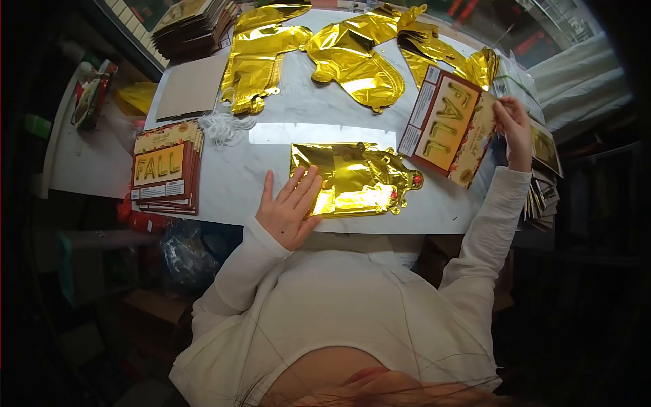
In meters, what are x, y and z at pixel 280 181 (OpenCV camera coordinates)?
(-0.088, -0.026, 0.374)

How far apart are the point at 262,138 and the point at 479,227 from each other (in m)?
2.047

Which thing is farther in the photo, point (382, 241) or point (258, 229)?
point (382, 241)

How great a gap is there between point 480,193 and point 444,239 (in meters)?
0.428

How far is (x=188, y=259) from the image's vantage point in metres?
0.640

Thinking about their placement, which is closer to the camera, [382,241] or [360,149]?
[360,149]

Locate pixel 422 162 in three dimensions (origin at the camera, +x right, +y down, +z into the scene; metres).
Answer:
(0.185, -0.067, 0.381)

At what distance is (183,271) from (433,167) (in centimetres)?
90.8

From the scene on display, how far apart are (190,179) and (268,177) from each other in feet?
0.555

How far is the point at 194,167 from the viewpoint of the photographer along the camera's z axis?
1.163 ft

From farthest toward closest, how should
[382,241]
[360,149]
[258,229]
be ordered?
1. [382,241]
2. [360,149]
3. [258,229]

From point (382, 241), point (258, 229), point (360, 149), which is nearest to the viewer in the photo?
point (258, 229)

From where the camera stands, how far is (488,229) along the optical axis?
0.975ft

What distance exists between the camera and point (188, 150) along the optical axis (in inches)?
13.79

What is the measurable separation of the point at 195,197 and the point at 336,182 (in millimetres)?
283

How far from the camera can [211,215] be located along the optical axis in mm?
361

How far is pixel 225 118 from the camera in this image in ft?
1.219

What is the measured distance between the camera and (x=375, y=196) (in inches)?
14.87

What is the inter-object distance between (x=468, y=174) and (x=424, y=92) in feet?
0.586

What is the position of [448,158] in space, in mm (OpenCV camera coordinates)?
(227, -72, 346)

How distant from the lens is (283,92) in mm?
391

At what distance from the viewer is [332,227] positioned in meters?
0.380
